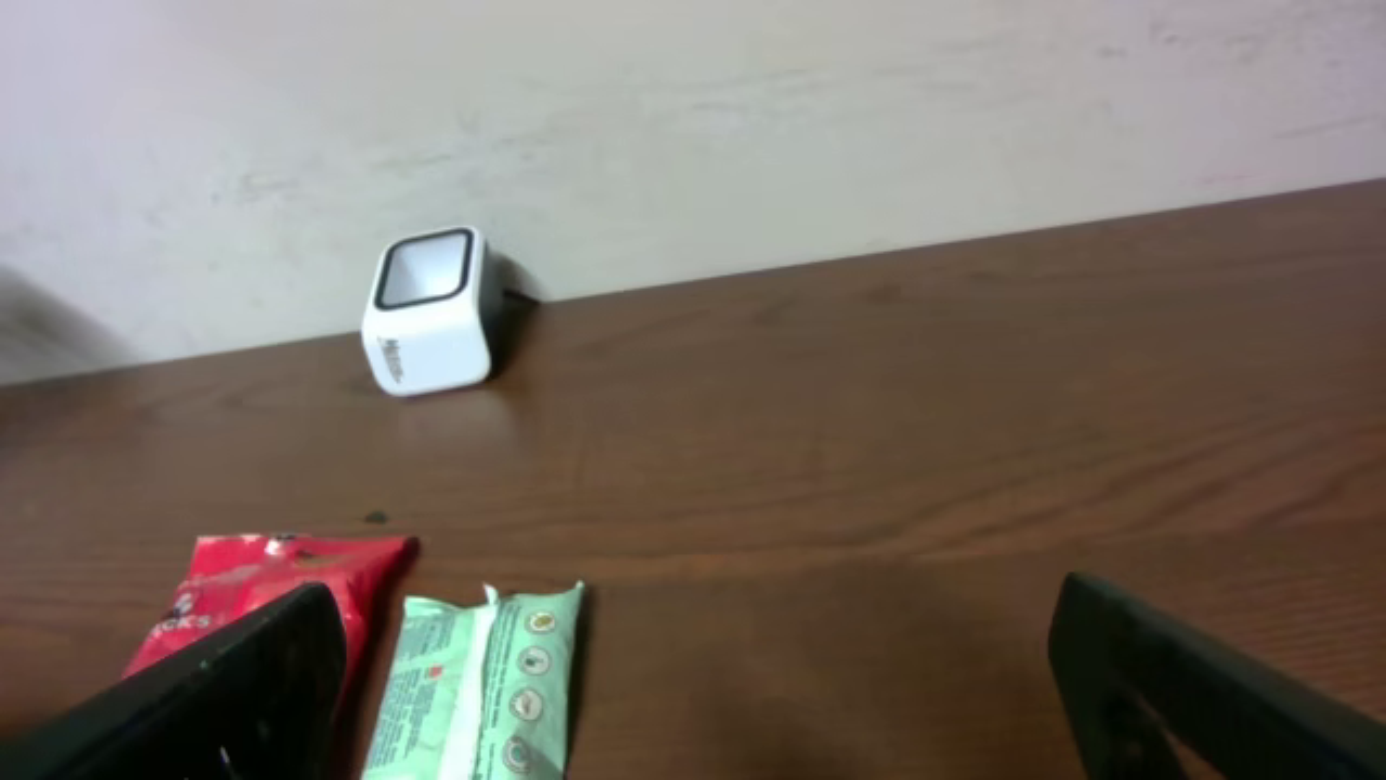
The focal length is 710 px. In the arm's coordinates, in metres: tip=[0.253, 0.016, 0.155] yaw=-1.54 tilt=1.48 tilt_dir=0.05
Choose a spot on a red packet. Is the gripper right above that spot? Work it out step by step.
Red packet: pixel (252, 566)
Where the gripper would land: below the image
Error right in the image ≈ -0.245 m
Error up in the image ≈ 0.189 m
Image right, in the arm's axes = (cos(yaw), sin(yaw)) = (cos(-1.54), sin(-1.54)) = (0.031, -1.000)
Image up, in the arm's axes = (-sin(yaw), cos(yaw)) = (1.000, 0.031)
Move = error right × image right + error up × image up = -0.245 × (0.031, -1.000) + 0.189 × (1.000, 0.031) = (0.181, 0.251) m
New position = tip + move = (0.253, 0.016) + (0.181, 0.251) = (0.434, 0.267) m
Distance to move = √(0.181² + 0.251²) = 0.309 m
Lined up (within 0.02 m)? 0.309 ≥ 0.02, so no
